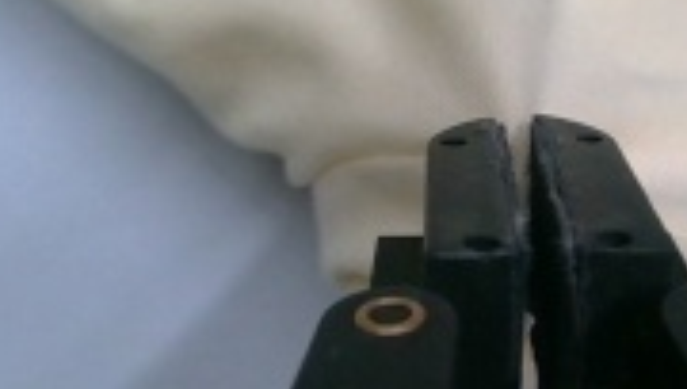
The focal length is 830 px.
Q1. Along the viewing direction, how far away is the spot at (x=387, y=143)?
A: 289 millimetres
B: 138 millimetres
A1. B

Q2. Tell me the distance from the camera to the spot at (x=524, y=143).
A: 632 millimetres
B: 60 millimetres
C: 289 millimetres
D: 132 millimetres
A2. D

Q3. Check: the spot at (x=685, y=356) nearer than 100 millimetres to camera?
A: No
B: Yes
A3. B

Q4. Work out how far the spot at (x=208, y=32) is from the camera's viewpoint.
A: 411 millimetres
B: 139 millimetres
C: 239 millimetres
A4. B

